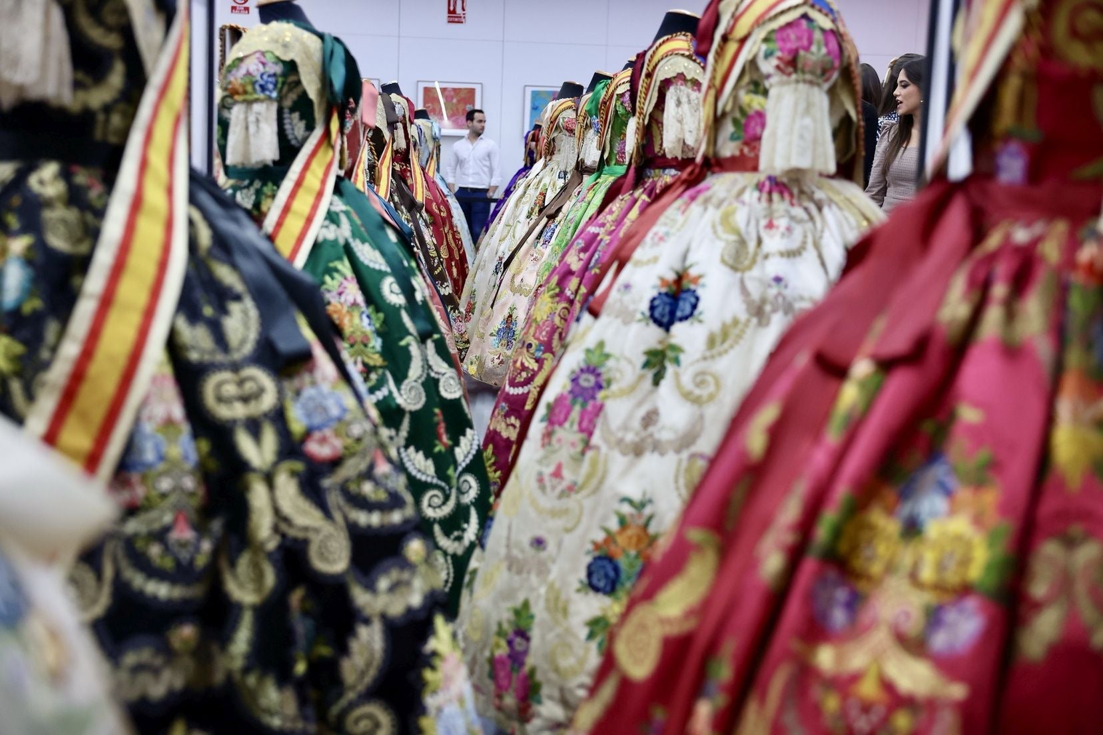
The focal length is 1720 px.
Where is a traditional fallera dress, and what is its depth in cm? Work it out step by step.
Position in the image: (365, 292)
Edges: (250, 32), (453, 610)
Apparent size = sqrt((453 - 250)^2 + (610 - 32)^2) = 613 px
Real size: about 138.7 cm
Depth = focal length * real size / apparent size = 1720 * 138.7 / 613 = 389.2 cm
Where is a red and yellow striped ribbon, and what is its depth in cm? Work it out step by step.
Position in the image: (306, 194)
Edges: (284, 255), (334, 107)
Apparent size = sqrt((334 - 284)^2 + (255 - 107)^2) = 156 px
Real size: about 35.7 cm
Depth = focal length * real size / apparent size = 1720 * 35.7 / 156 = 393.6 cm
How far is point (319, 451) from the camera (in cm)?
261.9
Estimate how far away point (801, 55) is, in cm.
342.4
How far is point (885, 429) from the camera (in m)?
2.41
